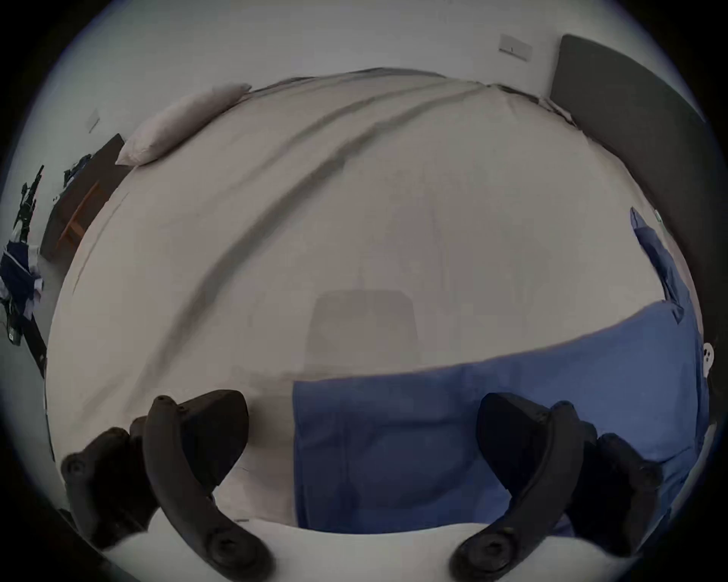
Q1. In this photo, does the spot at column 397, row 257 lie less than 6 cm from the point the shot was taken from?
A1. nope

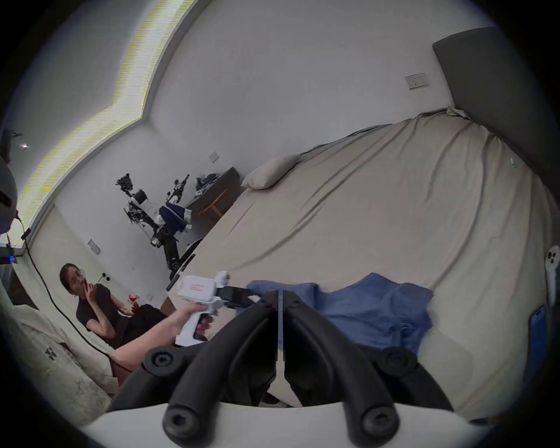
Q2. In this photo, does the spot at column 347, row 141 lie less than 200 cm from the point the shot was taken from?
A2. yep

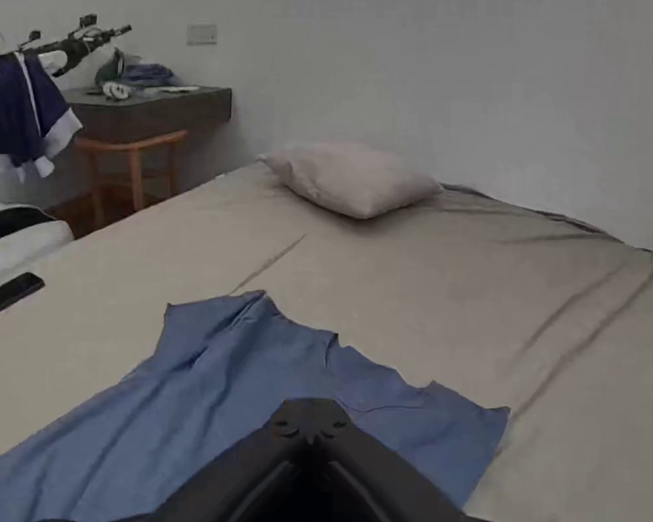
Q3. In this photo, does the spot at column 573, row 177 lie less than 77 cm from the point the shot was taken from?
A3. nope

